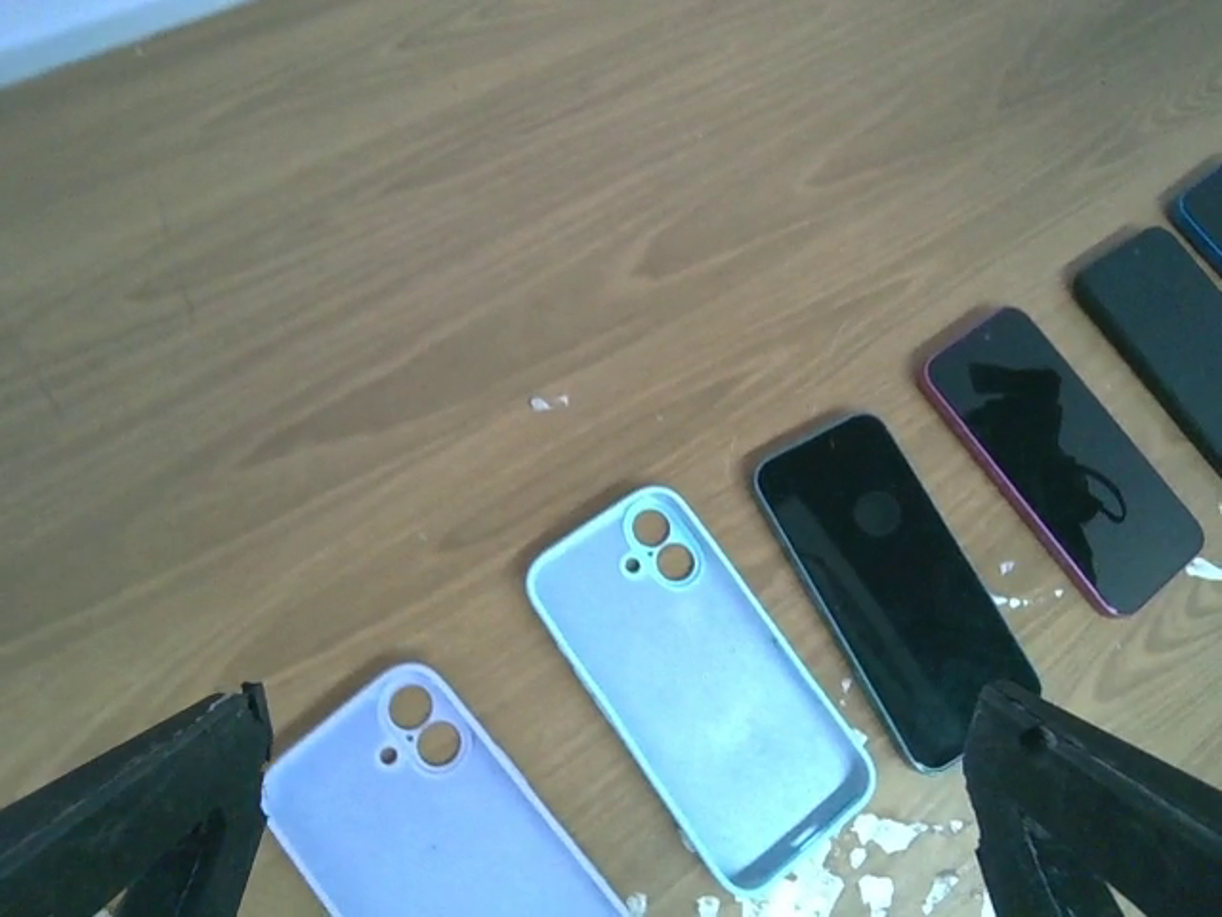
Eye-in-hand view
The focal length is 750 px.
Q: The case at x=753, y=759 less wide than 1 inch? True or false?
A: False
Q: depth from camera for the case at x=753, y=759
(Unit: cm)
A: I'd estimate 29.4 centimeters.
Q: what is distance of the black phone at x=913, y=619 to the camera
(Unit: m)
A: Its depth is about 0.316 meters.
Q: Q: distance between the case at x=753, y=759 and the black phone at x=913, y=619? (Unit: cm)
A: Roughly 9.1 centimeters.
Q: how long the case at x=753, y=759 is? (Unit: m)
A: I'd say 0.153 meters.
